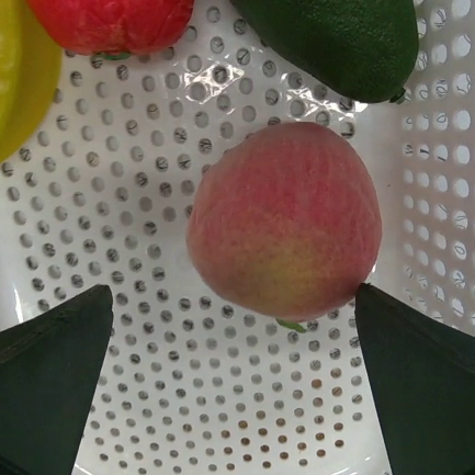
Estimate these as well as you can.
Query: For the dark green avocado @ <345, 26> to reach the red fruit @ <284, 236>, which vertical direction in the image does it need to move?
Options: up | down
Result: down
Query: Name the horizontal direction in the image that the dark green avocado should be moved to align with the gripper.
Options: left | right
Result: left
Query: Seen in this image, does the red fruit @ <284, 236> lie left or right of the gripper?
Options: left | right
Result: right
